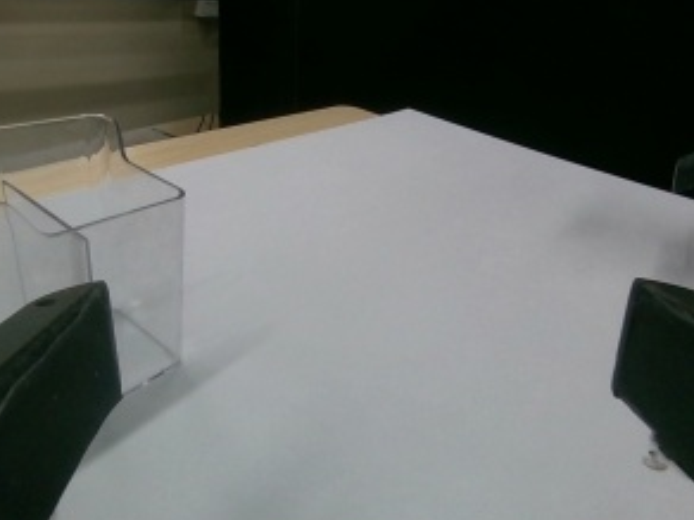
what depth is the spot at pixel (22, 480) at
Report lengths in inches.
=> Approx. 2.4 inches
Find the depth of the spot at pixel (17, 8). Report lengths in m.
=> Approx. 1.270 meters
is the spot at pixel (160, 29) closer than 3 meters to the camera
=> Yes
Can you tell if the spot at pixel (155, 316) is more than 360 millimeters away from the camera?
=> No
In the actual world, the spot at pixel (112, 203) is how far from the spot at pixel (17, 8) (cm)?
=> Approx. 143.3 centimeters
